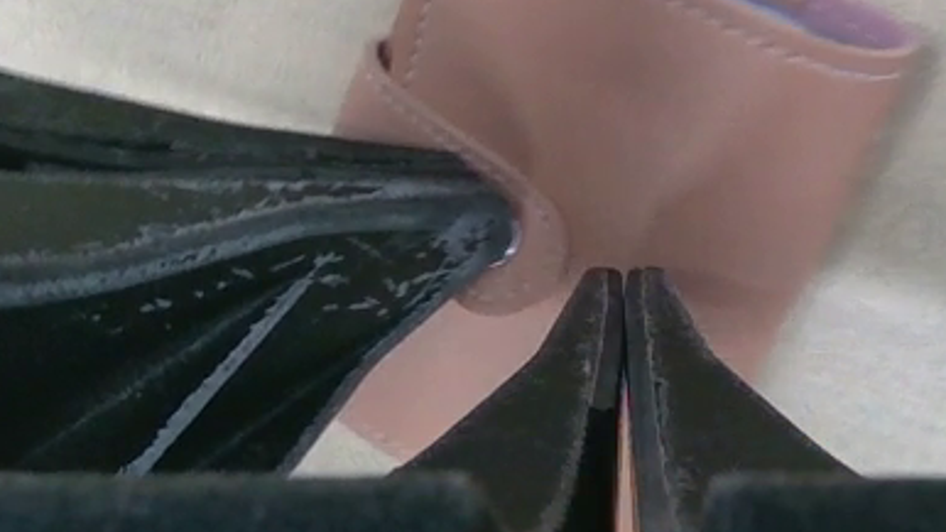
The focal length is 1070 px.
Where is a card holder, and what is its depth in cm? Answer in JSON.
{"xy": [640, 69], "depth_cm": 16.3}
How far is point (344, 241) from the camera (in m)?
0.134
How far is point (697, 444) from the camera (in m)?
0.084
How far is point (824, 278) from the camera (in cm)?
17.3
